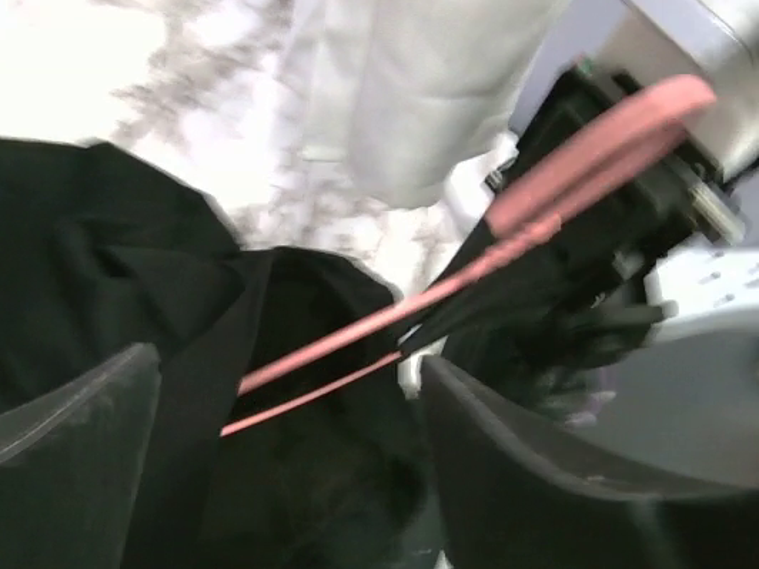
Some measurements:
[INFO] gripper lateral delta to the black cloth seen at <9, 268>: left 7.6 inches
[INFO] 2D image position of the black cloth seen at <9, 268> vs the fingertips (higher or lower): higher
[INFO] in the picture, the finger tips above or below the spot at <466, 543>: above
